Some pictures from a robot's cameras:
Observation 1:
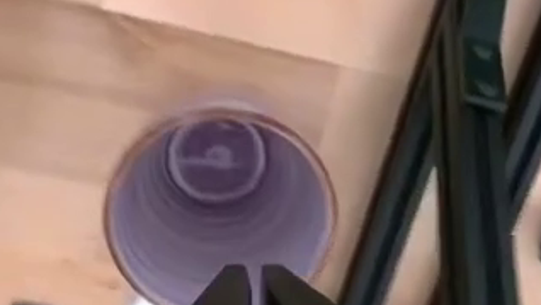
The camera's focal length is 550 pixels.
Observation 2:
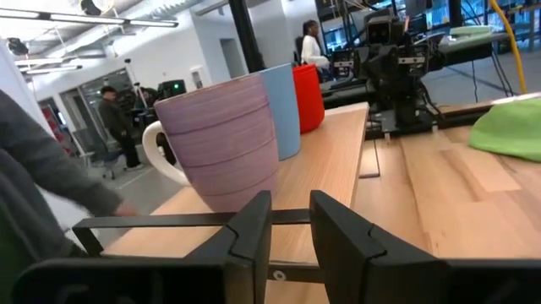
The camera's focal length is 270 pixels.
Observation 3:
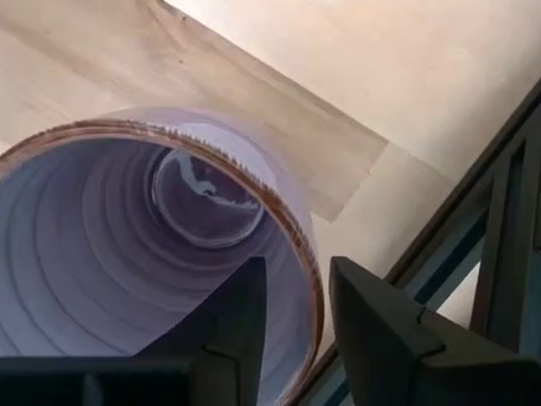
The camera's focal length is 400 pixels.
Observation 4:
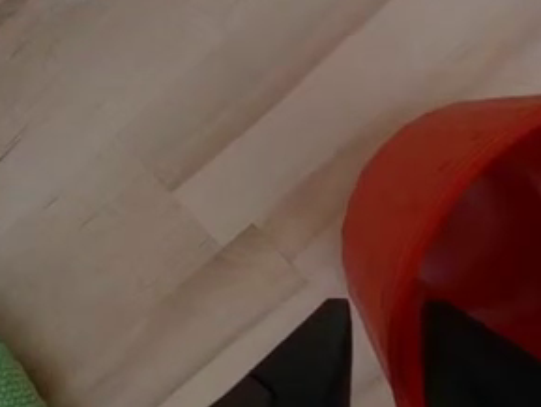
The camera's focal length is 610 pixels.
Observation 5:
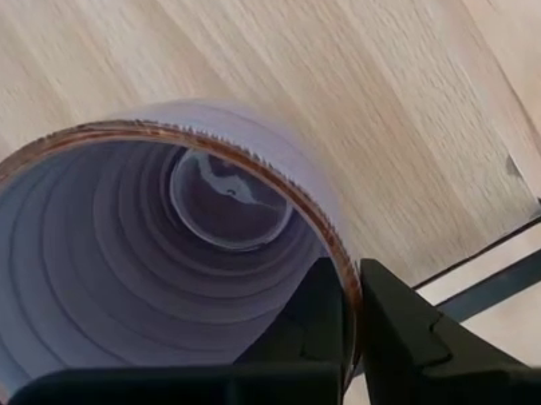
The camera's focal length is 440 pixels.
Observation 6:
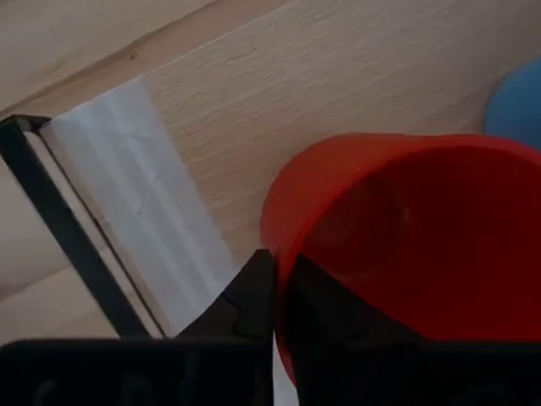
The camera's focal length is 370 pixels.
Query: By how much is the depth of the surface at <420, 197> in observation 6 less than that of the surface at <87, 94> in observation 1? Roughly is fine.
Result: 0.12 m
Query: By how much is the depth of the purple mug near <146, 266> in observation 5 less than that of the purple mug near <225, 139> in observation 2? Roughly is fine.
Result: 0.04 m
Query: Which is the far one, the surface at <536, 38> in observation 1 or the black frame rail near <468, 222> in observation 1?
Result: the surface at <536, 38> in observation 1
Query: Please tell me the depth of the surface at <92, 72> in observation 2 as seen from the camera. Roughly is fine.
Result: 4.75 m
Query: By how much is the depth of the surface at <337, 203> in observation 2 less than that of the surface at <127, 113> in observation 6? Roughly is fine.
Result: 0.07 m
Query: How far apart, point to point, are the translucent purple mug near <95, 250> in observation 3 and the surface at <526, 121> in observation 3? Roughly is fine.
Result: 0.17 m
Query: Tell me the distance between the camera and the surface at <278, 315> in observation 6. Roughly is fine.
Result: 0.09 m
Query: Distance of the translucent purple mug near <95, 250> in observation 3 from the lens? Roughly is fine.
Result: 0.14 m
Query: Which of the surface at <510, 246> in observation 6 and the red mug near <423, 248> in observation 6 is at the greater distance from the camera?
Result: the red mug near <423, 248> in observation 6
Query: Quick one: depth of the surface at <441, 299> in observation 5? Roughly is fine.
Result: 0.16 m
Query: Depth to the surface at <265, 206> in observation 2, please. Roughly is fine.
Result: 0.09 m
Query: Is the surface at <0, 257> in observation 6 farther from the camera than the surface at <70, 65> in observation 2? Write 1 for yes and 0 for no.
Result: 0
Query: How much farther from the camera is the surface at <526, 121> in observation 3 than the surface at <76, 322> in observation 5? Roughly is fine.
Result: 0.03 m
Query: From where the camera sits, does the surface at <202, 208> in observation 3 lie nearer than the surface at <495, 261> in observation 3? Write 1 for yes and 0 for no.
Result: 0
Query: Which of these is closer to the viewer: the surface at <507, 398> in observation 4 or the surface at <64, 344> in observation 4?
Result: the surface at <507, 398> in observation 4
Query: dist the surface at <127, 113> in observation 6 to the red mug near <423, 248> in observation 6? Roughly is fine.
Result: 0.14 m
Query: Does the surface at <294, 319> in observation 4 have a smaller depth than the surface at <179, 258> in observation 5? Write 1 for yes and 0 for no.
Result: 0
